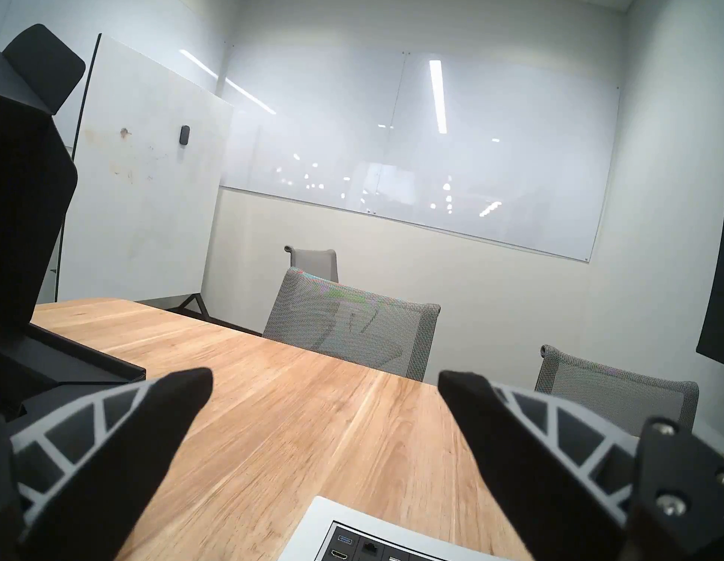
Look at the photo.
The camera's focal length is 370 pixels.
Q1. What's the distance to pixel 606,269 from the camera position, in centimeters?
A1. 207.0cm

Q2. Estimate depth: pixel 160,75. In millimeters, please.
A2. 1884mm

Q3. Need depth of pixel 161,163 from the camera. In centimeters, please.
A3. 208.4cm

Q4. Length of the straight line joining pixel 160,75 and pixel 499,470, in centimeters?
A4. 250.5cm

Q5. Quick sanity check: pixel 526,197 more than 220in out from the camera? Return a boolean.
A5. false

